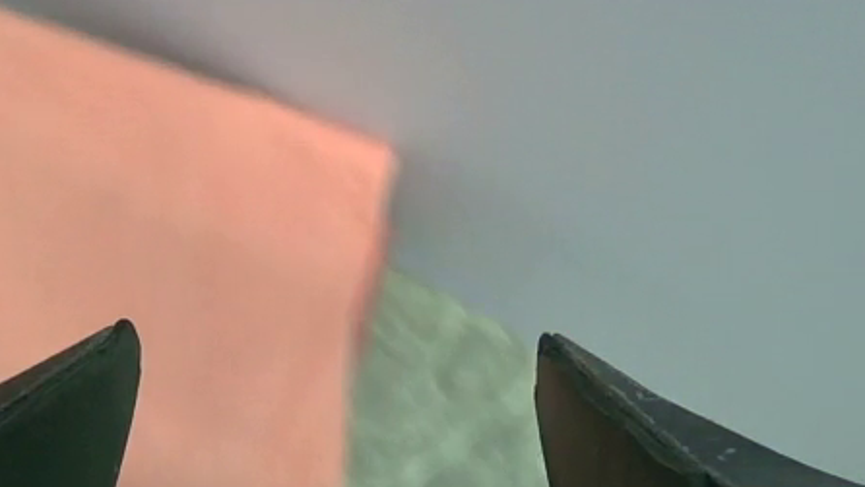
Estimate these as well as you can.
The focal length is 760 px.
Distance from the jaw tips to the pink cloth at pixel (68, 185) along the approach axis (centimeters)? Around 17.5 cm forward.
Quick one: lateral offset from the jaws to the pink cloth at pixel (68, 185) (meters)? Approximately 0.139 m left.
